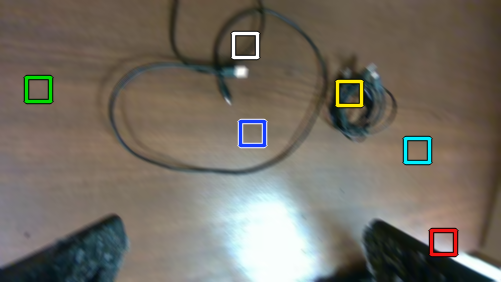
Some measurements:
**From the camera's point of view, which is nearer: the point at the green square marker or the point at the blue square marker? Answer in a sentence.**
The point at the green square marker is closest.

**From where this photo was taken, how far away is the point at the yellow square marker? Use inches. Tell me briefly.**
Maybe 15.4 inches.

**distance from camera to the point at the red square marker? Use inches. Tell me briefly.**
About 26.3 inches.

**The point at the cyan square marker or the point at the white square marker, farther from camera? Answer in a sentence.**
That would be the point at the cyan square marker.

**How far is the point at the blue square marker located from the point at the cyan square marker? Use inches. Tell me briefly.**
Roughly 15.8 inches in a straight line.

